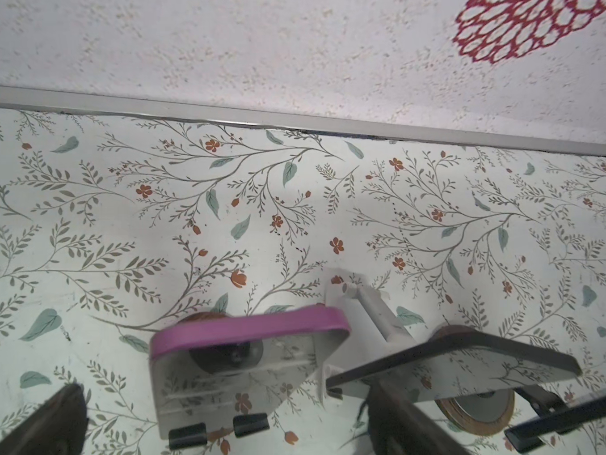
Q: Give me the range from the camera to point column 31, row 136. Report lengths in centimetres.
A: Close to 25.0 cm.
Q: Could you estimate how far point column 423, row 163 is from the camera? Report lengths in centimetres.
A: Close to 44.1 cm.
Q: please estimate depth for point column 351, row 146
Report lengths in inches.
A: 16.0 in or so.
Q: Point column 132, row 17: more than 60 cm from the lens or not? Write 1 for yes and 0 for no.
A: 0
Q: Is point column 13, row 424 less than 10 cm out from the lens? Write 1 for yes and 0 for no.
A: 0
